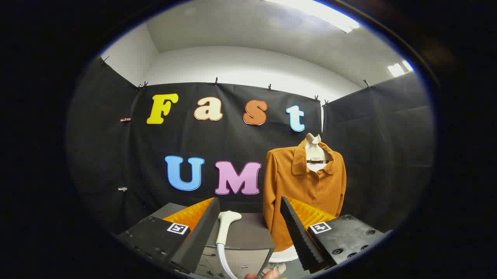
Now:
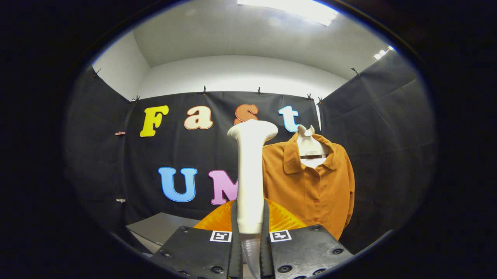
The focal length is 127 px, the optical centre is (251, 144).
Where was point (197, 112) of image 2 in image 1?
[207, 103]
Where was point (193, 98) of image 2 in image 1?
[204, 88]
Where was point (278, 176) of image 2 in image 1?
[286, 176]
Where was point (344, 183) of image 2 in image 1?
[337, 186]
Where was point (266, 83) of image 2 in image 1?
[277, 79]
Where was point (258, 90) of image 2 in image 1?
[269, 87]
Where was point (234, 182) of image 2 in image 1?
[239, 173]
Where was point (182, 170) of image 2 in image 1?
[189, 160]
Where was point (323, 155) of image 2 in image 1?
[324, 161]
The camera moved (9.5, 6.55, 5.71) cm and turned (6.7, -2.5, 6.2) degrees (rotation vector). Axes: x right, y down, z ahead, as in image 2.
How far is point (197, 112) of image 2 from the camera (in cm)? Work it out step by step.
Same point in image 1: (207, 103)
Lens distortion: too large to triangulate
Depth ≈ 93.6 cm
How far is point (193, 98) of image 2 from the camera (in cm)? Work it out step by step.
Same point in image 1: (204, 88)
Lens distortion: too large to triangulate
Depth ≈ 95.8 cm
